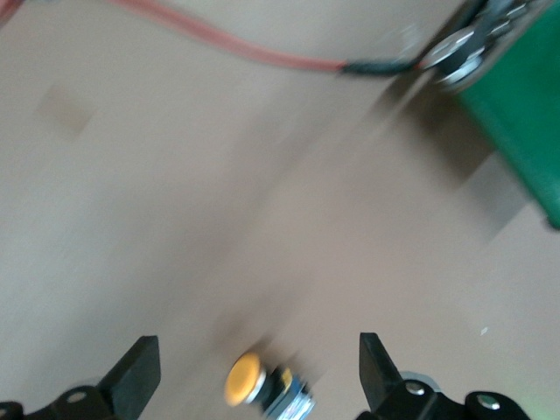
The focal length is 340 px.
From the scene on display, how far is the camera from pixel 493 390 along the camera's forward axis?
1.291 feet

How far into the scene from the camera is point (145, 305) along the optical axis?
27.7 centimetres

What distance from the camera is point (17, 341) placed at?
0.263 metres

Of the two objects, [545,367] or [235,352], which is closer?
[235,352]

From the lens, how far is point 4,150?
22.7 centimetres

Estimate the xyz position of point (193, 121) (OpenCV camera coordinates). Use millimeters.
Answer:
(-65, -68, 248)

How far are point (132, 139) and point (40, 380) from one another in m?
0.212

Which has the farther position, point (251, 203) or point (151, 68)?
point (251, 203)

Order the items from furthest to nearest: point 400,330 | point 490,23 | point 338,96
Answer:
point 400,330 > point 338,96 > point 490,23

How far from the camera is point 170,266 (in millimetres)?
273

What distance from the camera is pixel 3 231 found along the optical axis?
24.0cm

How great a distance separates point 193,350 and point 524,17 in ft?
1.141

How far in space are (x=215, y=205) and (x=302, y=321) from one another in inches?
5.36

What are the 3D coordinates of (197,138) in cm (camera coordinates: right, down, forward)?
(-6.4, -5.6, 25.2)

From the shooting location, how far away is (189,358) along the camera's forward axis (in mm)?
299

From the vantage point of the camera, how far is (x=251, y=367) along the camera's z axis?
0.293 meters

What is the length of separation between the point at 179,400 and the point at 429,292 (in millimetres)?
259
